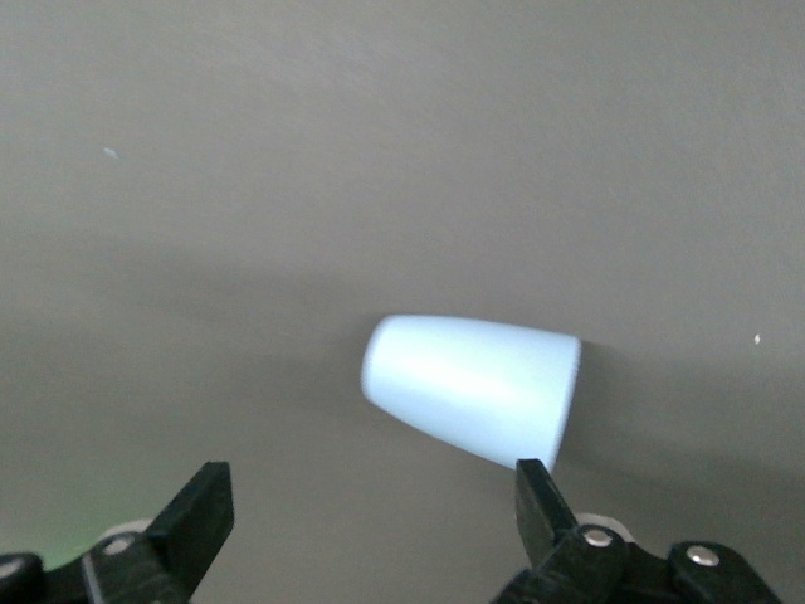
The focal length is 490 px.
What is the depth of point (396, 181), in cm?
29.9
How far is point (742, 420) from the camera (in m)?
0.276
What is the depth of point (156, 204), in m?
0.344
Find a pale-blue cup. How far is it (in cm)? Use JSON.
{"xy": [471, 390], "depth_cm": 24.9}
